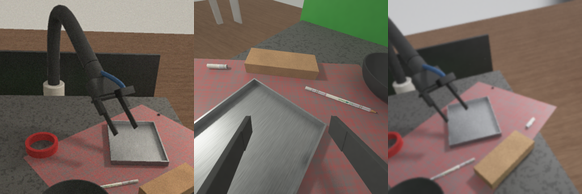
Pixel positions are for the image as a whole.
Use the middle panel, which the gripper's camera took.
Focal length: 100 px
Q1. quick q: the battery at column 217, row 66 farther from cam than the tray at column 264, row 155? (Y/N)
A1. Y

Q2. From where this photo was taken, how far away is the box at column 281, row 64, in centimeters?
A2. 22.4 cm

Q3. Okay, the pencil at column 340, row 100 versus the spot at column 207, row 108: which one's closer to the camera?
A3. The spot at column 207, row 108

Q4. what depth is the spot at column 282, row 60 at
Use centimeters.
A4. 23.4 cm

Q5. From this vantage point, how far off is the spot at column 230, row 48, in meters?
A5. 1.589 m

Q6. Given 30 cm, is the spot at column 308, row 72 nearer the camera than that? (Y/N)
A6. Y

